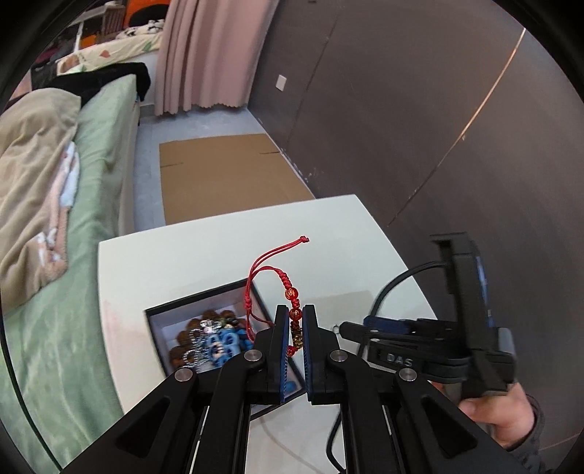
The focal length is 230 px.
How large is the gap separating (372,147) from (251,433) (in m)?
0.847

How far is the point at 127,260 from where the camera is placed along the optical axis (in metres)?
0.221

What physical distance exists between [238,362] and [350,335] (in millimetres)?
157

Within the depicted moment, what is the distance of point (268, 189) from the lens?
101.1cm

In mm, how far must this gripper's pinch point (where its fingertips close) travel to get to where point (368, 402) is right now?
81

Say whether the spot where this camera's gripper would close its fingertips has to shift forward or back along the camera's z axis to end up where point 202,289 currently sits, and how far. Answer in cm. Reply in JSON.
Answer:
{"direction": "forward", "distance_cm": 10.6}

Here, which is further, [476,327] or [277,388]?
[476,327]

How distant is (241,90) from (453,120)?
54.10 inches

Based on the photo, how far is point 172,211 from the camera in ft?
2.619

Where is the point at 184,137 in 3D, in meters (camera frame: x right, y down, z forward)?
(-0.642, -0.681, 1.079)

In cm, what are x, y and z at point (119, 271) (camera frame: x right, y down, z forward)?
(-20.9, 2.2, 20.9)

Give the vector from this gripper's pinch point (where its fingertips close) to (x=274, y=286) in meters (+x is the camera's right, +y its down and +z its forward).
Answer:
(-0.023, 0.005, 0.137)

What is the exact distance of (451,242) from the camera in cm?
12.3

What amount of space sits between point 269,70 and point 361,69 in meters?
0.797

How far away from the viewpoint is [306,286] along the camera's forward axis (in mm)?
280

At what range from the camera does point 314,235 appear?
33.0 centimetres

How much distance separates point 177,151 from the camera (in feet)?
3.279

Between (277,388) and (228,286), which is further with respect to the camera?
(228,286)

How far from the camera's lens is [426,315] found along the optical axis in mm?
304

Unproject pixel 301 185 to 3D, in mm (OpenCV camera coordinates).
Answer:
(38, -341, 1097)

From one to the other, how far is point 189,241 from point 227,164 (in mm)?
912

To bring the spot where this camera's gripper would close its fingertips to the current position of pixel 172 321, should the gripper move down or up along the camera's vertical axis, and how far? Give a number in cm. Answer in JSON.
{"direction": "down", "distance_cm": 3.0}

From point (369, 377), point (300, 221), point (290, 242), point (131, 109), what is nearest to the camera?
point (369, 377)

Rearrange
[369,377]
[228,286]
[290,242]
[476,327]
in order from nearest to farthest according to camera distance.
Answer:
1. [369,377]
2. [476,327]
3. [228,286]
4. [290,242]

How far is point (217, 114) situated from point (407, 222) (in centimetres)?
143.3

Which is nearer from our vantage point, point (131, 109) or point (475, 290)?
point (475, 290)

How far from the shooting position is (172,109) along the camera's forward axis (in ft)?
3.583
